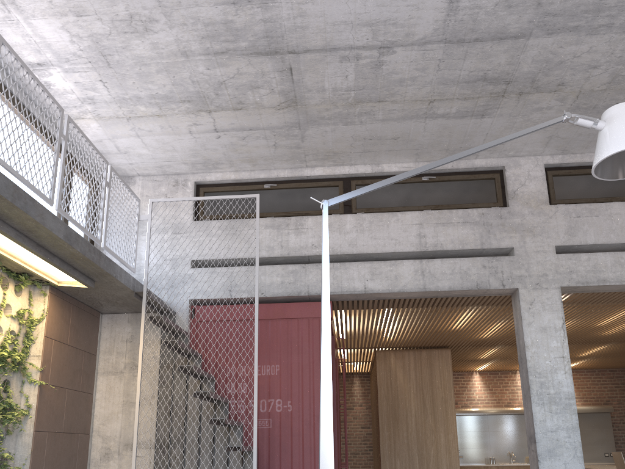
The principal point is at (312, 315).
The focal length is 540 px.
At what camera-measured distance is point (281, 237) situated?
730cm

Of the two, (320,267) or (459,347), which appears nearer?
(320,267)

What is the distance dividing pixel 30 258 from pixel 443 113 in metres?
4.80

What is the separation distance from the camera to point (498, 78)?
18.9 ft

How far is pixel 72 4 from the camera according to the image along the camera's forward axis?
15.6 feet

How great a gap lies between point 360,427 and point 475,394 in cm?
319

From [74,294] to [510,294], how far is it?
551 centimetres

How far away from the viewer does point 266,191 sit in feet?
24.9

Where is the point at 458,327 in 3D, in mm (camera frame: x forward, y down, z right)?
(9125, 202, 2492)

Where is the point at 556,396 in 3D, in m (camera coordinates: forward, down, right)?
(6.52, 0.99, 2.97)

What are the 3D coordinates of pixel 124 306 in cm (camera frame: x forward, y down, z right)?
(685, -11, -241)

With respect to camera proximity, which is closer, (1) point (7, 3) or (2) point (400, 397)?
(1) point (7, 3)

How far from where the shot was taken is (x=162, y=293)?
7230 millimetres

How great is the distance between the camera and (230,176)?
24.9 feet

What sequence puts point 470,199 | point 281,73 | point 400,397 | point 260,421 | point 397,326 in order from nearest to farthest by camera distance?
point 281,73 → point 260,421 → point 470,199 → point 397,326 → point 400,397

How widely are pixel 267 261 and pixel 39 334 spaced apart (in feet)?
9.81

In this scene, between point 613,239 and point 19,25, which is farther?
point 613,239

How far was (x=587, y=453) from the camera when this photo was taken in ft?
43.8

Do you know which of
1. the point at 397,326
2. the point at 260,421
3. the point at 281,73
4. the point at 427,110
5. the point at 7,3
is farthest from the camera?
the point at 397,326

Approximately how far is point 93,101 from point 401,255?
13.8 feet

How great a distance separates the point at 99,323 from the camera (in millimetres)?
7133

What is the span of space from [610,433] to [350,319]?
8.97m

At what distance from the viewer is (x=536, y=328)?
6742 mm
